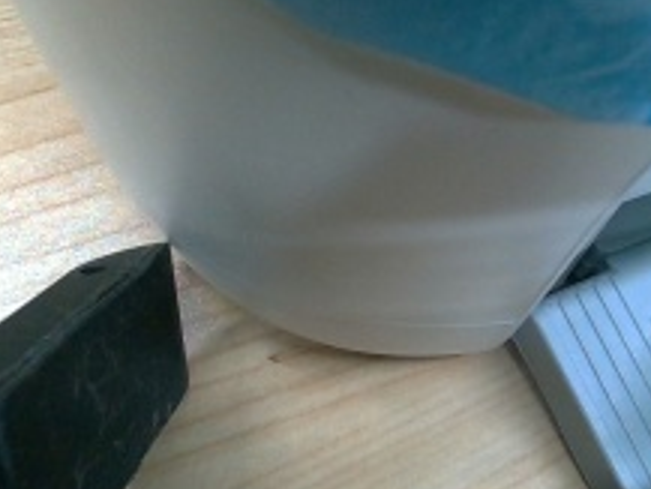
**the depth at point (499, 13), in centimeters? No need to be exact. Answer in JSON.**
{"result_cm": 3}

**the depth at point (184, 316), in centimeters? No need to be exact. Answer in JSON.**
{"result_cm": 11}

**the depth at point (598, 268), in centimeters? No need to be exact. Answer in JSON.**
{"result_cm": 10}

